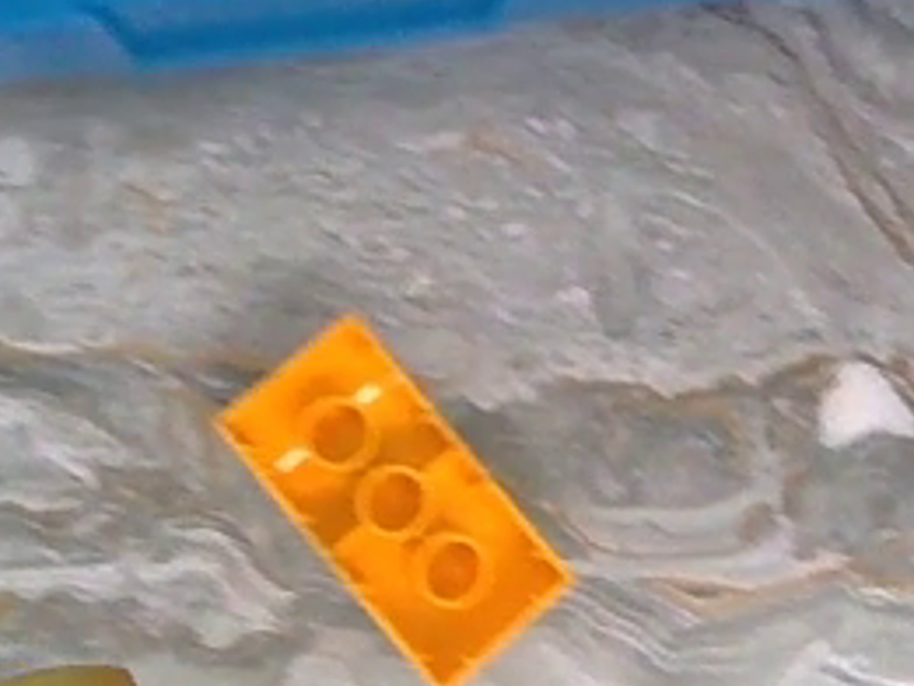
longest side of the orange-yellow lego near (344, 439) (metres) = 0.064
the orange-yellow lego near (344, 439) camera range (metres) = 0.251
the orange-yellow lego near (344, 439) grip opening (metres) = 0.031
